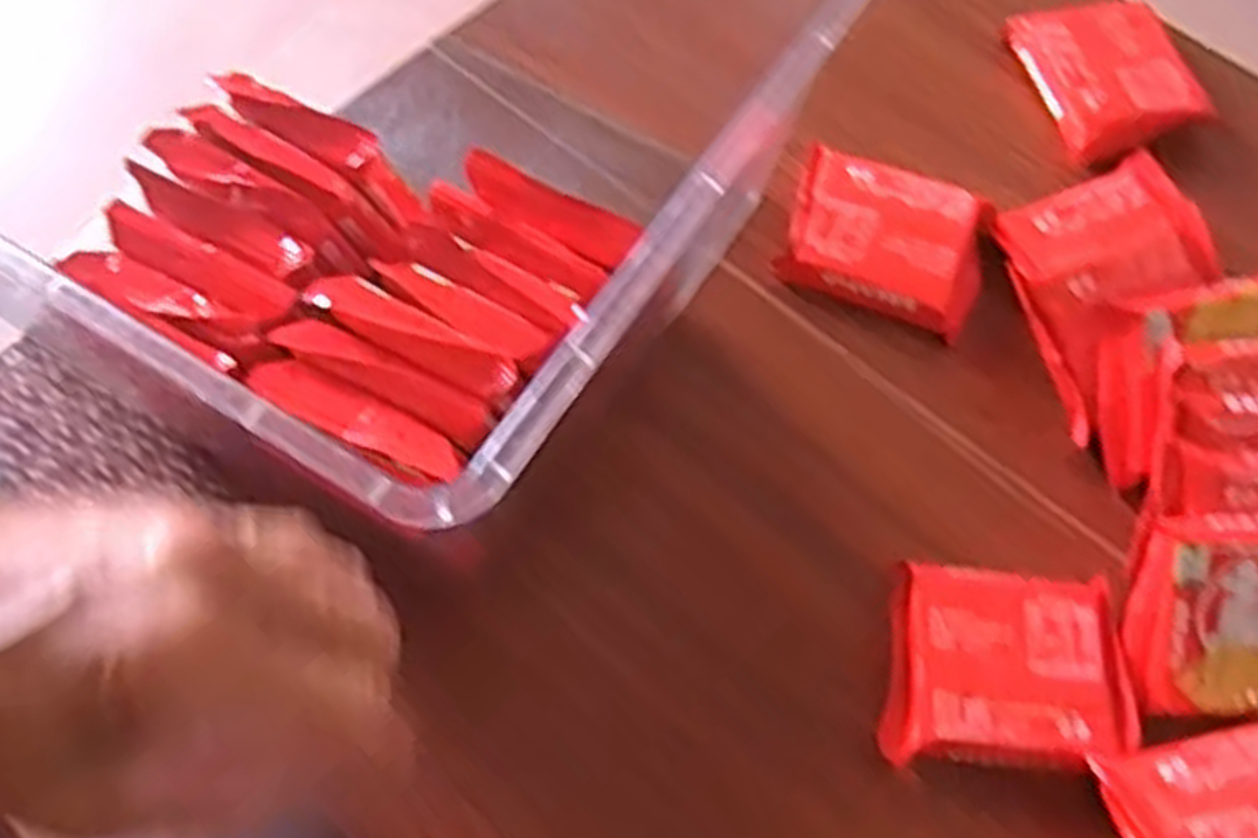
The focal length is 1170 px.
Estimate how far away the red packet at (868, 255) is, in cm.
52.9
